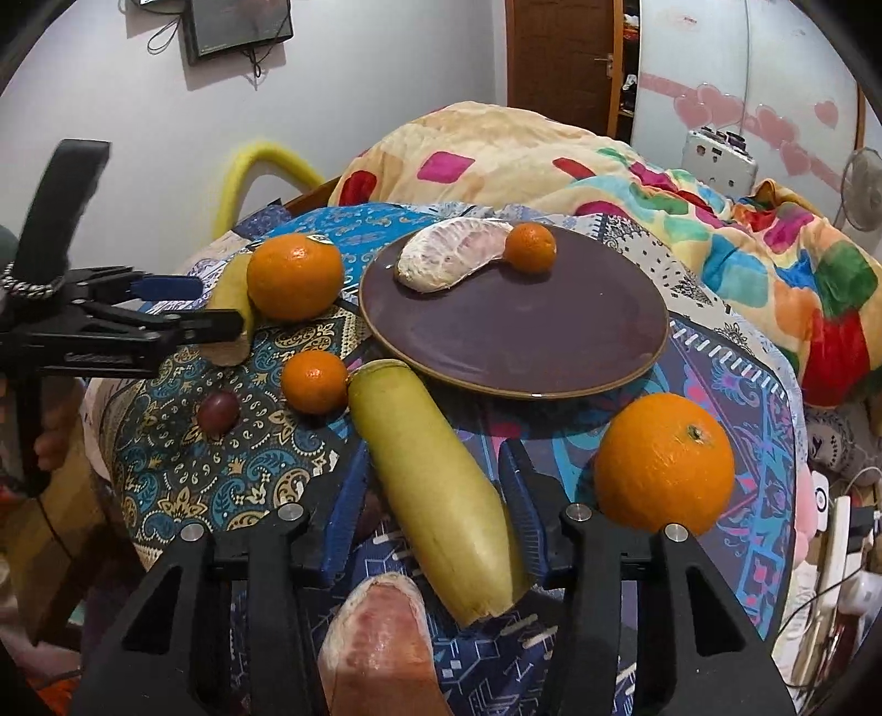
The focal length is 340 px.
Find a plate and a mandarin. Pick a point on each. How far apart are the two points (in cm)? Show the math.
Plate: pixel (550, 331), depth ≈ 19.0 cm
Mandarin: pixel (315, 381), depth ≈ 14.7 cm
Gap in the image plane ≈ 12.5 cm
Depth gap = 19.0 − 14.7 = 4.3 cm
Total distance = √(gap in the image plane² + depth gap²) = √(12.5² + 4.3²) = 13.2 cm
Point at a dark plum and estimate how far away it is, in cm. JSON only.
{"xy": [218, 412], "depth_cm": 15.0}
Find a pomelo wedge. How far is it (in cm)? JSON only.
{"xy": [381, 645], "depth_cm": 7.8}
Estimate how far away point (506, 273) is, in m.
0.232
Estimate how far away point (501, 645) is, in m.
0.089
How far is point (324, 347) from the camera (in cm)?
19.8
